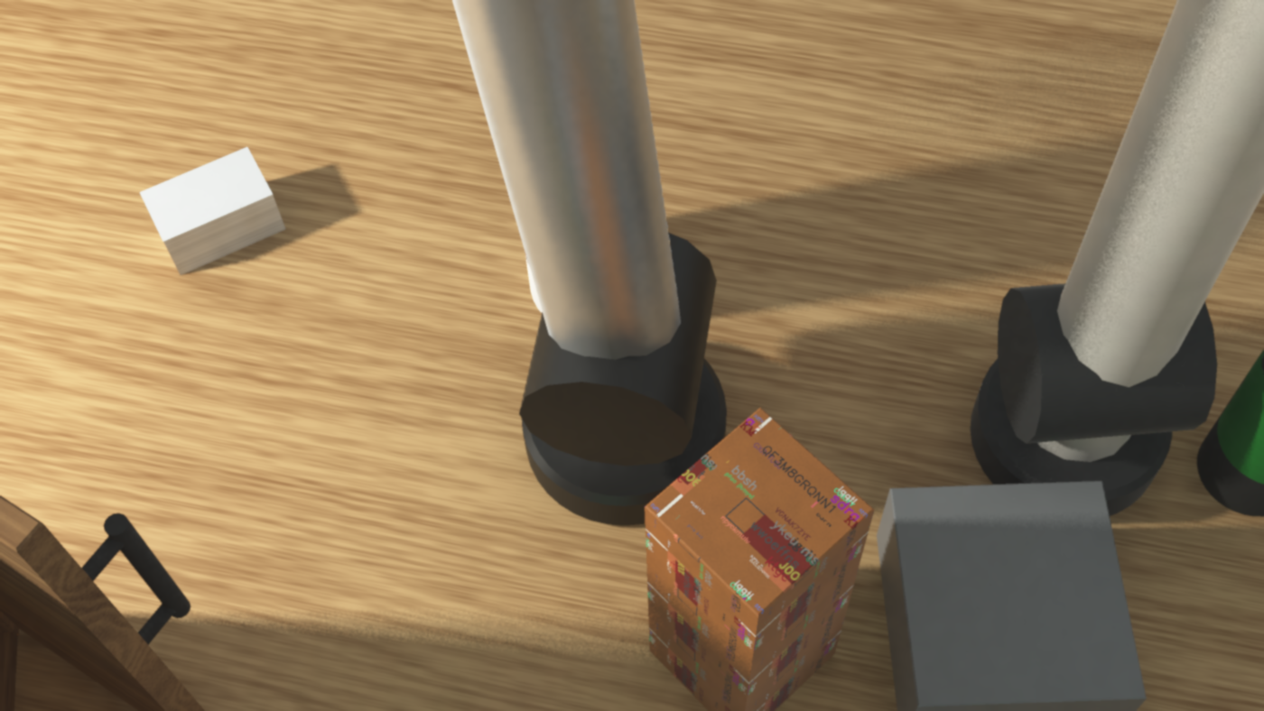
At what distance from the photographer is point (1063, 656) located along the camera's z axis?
77.7 cm

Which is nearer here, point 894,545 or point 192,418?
point 894,545

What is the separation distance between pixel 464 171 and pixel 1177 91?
51.9 centimetres

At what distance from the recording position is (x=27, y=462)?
3.009ft

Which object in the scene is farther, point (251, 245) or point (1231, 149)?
point (251, 245)

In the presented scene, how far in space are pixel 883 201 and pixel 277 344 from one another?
397mm

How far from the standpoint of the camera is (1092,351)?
0.77 metres

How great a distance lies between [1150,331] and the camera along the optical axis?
744mm

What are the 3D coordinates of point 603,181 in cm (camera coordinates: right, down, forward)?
(-1.2, -7.3, 65.0)

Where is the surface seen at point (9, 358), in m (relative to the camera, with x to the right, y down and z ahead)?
(-0.386, 0.002, 0.954)

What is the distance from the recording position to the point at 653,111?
1.04 meters

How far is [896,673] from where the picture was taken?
826 millimetres

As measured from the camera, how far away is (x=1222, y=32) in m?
0.58

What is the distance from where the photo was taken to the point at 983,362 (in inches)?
36.91

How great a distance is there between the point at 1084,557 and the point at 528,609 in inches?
11.93

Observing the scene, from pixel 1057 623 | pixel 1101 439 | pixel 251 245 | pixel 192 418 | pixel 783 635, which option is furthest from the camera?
pixel 251 245

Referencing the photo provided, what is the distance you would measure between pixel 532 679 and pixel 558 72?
0.39m
